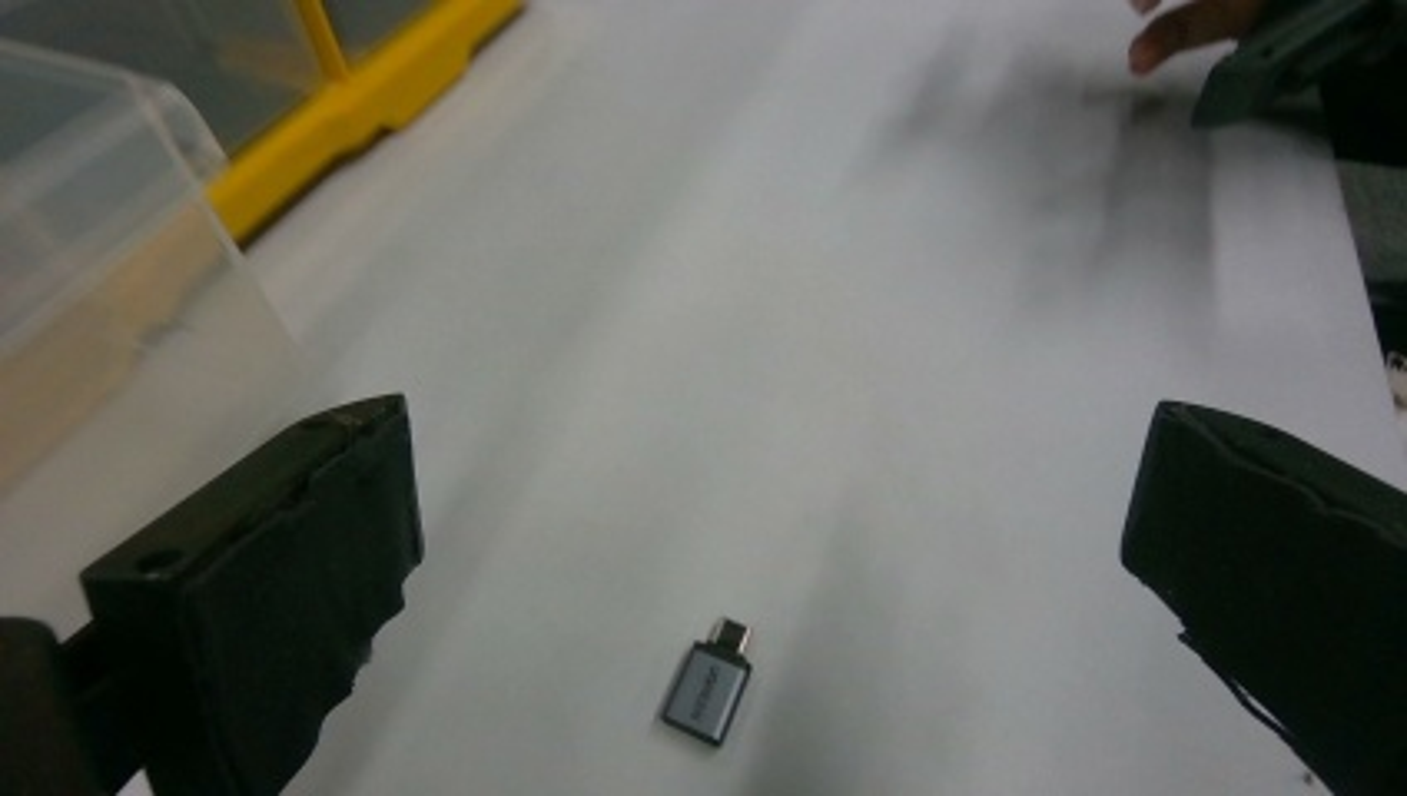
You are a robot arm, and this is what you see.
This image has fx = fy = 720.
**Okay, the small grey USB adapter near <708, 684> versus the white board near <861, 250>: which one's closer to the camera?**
The small grey USB adapter

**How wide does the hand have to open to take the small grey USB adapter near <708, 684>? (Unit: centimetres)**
~1.5 cm

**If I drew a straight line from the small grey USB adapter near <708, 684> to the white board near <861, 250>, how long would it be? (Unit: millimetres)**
~160 mm

